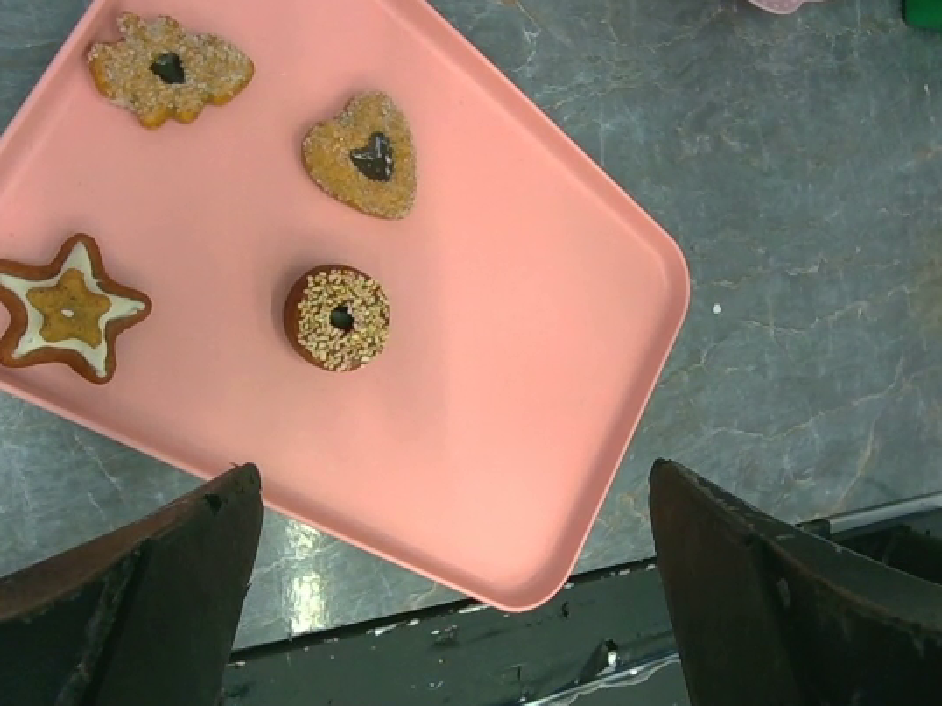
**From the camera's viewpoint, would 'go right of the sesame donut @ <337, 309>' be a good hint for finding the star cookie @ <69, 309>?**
No

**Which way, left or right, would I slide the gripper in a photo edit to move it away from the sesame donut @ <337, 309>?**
Right

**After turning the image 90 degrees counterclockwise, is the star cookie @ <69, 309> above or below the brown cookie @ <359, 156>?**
Below

